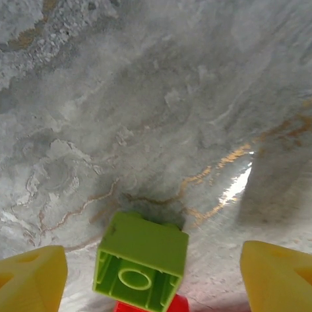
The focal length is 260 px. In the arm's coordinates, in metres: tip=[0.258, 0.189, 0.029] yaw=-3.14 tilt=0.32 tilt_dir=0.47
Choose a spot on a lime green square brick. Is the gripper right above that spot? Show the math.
Lime green square brick: pixel (140, 264)
Going straight down, the gripper lands at: (153, 256)
Gap right in the picture ≈ -0.005 m
Gap up in the picture ≈ -0.005 m
Picture right, in the arm's axes = (cos(yaw), sin(yaw)) = (cos(-3.14), sin(-3.14)) = (-1.000, -0.002)
Picture up, in the arm's axes = (-sin(yaw), cos(yaw)) = (0.002, -1.000)
Move = gap right × picture right + gap up × picture up = -0.005 × (-1.000, -0.002) + (-0.005) × (0.002, -1.000) = (0.005, 0.005) m
New position = tip + move = (0.258, 0.189) + (0.005, 0.005) = (0.263, 0.194) m
Length of the move = √(0.005² + 0.005²) = 0.007 m
Lined up (within 0.02 m)? 0.007 < 0.02, so yes
